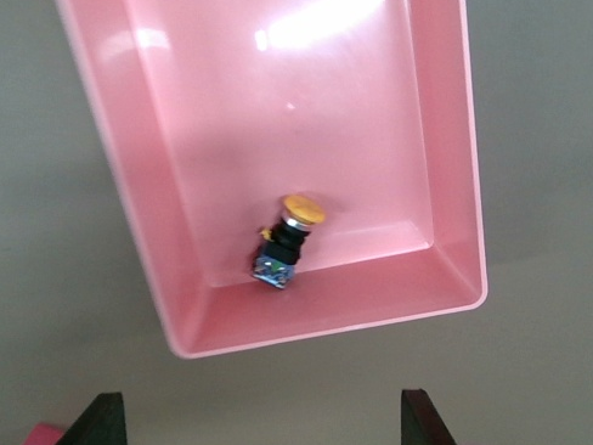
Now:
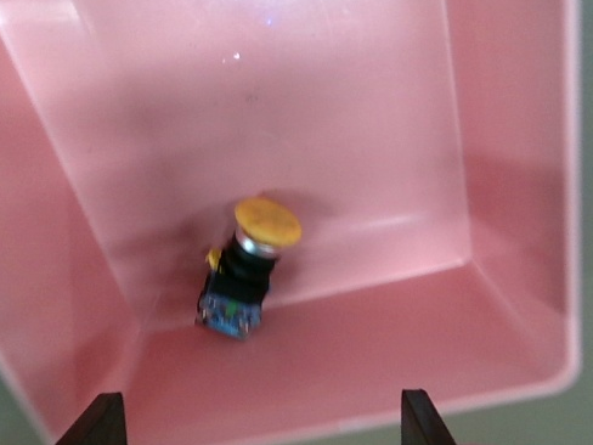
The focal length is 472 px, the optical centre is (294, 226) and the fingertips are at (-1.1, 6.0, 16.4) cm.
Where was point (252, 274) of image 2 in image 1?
[292, 242]
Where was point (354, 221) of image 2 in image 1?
[359, 217]
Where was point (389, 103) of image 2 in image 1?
[383, 140]
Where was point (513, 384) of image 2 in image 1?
[452, 308]
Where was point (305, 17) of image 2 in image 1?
[332, 83]
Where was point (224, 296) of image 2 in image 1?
[271, 257]
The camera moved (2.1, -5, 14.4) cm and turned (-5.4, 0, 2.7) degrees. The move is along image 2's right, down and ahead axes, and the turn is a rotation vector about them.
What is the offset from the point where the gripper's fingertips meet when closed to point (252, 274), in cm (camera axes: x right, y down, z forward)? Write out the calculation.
Same point in image 1: (292, 242)
Lens distortion: small
Corrected for the turn = (292, 242) rotated by (5.4, 0, -2.7) degrees = (292, 198)
Disparity in y = 198 − 274 = -76 px
Pixels from centre = 198 − 226 = -28 px
Depth = (focal length × move down − pixels from centre × move ahead) / disparity = (472 × (-5) − (-28) × 14.4) / (-76) = (-2360 − (-403.2)) / (-76) = -1956.8 / (-76) = 25.7 cm
Right of the camera = (x − centre x) × depth / focal length = (252 − 294) × 25.7 / 472 = -2.3 cm
Down from the camera = (y − centre y) × depth / focal length = (274 − 226) × 25.7 / 472 = 2.6 cm
Offset = (right, down, depth) − fingertips = (-2.3, 2.6, 25.7) − (-1.1, 6.0, 16.4) = (-1.2, -3.4, 9.3) cm
Would closing now pinch that exact spot? no
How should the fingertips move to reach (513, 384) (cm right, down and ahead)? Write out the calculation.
Same point in image 1: (452, 308)
Lens distortion: small
Corrected for the turn = (452, 308) rotated by (5.4, 0, -2.7) degrees = (453, 255)
Disparity in y = 255 − 384 = -129 px
Pixels from centre = 255 − 226 = 29 px
Depth = (focal length × move down − pixels from centre × move ahead) / disparity = (472 × (-5) − 29 × 14.4) / (-129) = (-2360 − 417.6) / (-129) = -2777.6 / (-129) = 21.5 cm
Right of the camera = (x − centre x) × depth / focal length = (513 − 294) × 21.5 / 472 = 10.0 cm
Down from the camera = (y − centre y) × depth / focal length = (384 − 226) × 21.5 / 472 = 7.2 cm
Offset = (right, down, depth) − fingertips = (10.0, 7.2, 21.5) − (-1.1, 6.0, 16.4) = (11.1, 1.2, 5.1) cm
Would closing now pinch that exact spot? no
